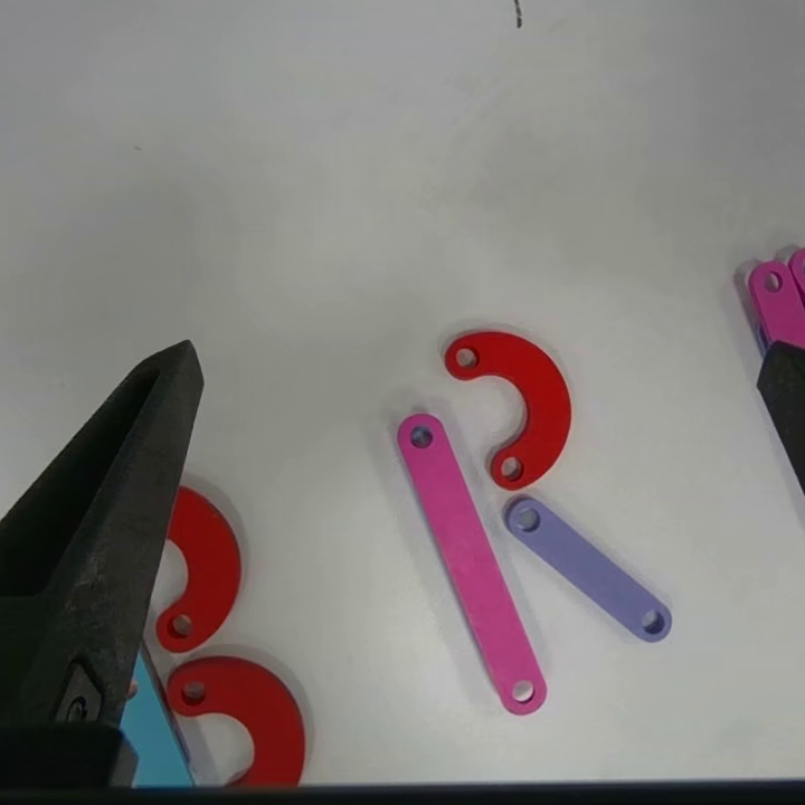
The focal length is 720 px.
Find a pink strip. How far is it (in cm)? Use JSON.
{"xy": [494, 622], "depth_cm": 29.6}
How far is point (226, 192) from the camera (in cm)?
30.5
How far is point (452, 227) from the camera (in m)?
0.315
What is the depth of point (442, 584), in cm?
30.6
